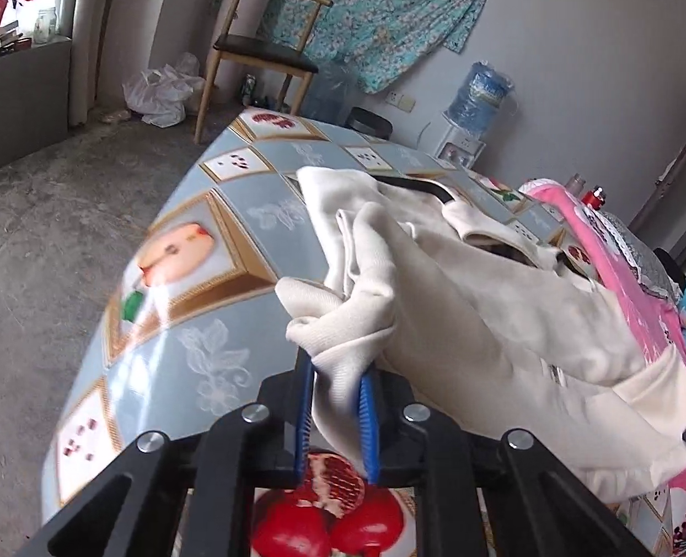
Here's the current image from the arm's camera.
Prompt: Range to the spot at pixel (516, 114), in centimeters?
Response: around 167.2 cm

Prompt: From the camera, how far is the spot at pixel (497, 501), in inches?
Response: around 2.3 in

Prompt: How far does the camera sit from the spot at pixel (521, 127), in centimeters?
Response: around 172.4 cm

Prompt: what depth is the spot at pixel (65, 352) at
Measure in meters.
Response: around 0.496 m

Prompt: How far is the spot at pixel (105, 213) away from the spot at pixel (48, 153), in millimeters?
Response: around 436 mm

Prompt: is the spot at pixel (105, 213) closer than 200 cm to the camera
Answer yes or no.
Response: yes

